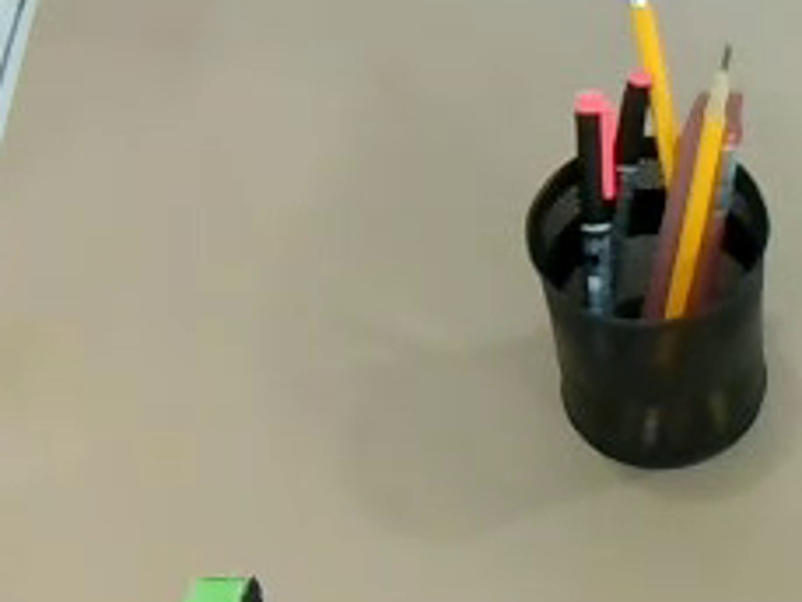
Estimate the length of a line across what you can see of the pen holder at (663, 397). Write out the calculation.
True size ≈ 10.4 cm
Edge pixels: (642, 467), (648, 190)
Apparent size = √((648 − 642)² + (467 − 190)²) = 277 px
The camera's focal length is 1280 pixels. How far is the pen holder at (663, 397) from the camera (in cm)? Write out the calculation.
Depth = focal length × true size / apparent size = 1280 × 10.4 / 277 = 48.1 cm
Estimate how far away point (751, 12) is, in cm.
63.6
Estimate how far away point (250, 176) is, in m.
0.600
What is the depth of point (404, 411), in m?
0.510
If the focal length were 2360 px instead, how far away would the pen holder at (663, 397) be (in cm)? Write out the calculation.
Depth = focal length × true size / apparent size = 2360 × 10.4 / 277 = 88.6 cm
